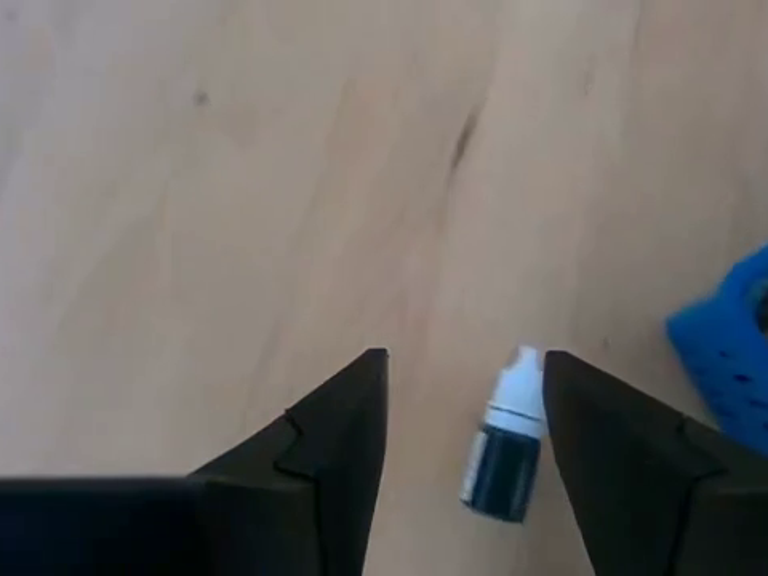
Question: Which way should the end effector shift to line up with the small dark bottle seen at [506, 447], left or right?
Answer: Looks like right.

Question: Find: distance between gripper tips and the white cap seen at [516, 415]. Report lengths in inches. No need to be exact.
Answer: It's 2 inches.

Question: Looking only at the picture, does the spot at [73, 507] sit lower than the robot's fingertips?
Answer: Yep.

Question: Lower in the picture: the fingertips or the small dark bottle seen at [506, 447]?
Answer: The small dark bottle seen at [506, 447] is lower in the picture.

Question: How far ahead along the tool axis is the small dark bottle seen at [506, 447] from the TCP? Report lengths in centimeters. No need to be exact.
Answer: About 3 centimeters, forward only.

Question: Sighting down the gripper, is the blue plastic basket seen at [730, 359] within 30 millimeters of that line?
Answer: Nope.

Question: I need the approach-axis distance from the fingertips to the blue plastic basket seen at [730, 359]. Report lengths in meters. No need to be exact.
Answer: Around 0.02 meters forward.

